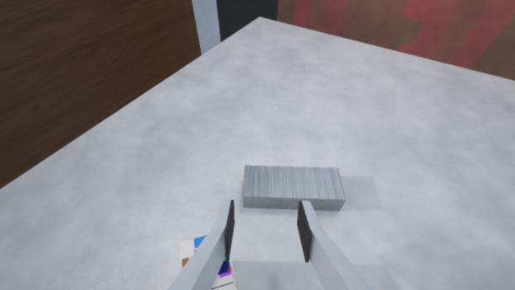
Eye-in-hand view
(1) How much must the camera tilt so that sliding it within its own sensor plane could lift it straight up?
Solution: 48 deg.
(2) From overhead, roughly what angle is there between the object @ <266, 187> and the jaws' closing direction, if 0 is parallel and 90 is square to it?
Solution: 1 deg.
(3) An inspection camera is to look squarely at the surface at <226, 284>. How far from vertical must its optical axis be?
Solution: 0 deg.
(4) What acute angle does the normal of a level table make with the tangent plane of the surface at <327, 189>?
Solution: 90 deg.
